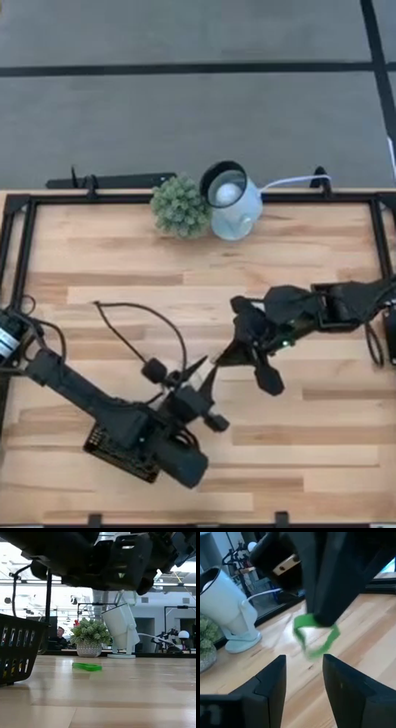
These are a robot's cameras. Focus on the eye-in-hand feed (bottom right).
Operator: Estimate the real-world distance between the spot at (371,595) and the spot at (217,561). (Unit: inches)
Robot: 192.8
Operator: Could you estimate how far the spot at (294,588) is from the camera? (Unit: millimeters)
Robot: 189
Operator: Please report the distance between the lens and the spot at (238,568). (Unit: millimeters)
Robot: 3631
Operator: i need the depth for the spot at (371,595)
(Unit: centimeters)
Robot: 50.9
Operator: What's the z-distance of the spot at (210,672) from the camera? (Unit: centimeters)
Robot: 39.4
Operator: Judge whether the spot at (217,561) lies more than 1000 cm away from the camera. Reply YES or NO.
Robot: NO
